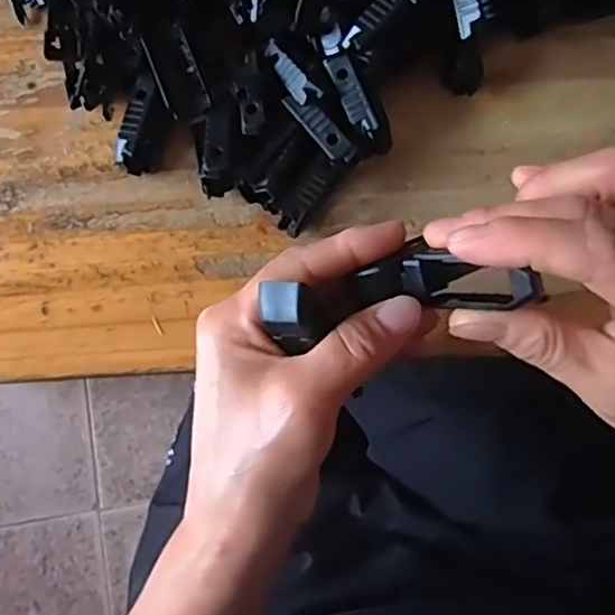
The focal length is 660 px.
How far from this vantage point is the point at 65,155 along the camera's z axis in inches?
12.55

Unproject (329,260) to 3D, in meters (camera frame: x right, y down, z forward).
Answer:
(0.007, -0.018, 0.250)

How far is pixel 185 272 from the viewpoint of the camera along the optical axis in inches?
12.42

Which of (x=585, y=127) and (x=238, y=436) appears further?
(x=585, y=127)

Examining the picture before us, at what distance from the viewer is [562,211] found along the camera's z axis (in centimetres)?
22.7

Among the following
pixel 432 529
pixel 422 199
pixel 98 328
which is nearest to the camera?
pixel 98 328

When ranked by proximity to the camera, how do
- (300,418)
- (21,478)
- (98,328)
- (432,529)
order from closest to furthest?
(300,418) → (98,328) → (432,529) → (21,478)

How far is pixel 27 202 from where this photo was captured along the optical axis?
1.025ft

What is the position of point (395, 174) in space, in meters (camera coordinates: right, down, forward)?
(0.044, -0.069, 0.341)

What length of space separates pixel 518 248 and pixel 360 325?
0.188 ft

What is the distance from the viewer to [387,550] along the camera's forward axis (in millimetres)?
415

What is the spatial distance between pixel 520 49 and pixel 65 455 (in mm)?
862

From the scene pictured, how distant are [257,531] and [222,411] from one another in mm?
41

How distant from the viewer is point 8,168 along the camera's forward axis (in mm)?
314

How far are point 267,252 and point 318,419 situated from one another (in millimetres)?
117

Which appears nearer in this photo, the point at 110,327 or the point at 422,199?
the point at 110,327

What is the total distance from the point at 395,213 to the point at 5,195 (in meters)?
0.197

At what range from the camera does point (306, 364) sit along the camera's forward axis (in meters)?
0.232

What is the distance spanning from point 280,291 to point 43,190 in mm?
156

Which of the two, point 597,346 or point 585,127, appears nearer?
point 597,346

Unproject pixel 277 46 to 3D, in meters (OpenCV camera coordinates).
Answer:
(-0.015, -0.131, 0.319)

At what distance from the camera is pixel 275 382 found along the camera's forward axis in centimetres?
23.4

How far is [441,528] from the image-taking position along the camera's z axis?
428 millimetres
